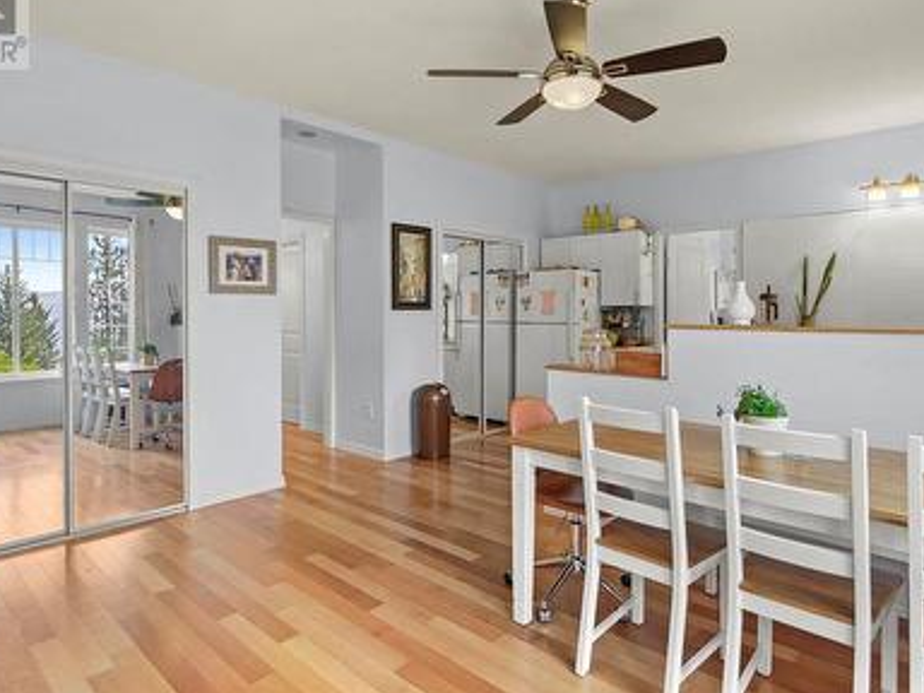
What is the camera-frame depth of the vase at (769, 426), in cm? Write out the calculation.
Edges: (738, 419), (789, 419)
Actual size across the view ≈ 17.7 cm
Apparent size = 789 − 738 = 51 px
Focal length ≈ 570 px
Distance from the camera = focal length × actual size ÷ apparent size = 570 × 17.7 ÷ 51 = 197.8 cm
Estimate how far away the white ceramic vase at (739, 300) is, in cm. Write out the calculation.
Edges: (741, 279), (741, 326)
Actual size across the view ≈ 22.6 cm
Apparent size = 326 − 279 = 47 px
Distance from the camera = focal length × actual size ÷ apparent size = 570 × 22.6 ÷ 47 = 274.1 cm
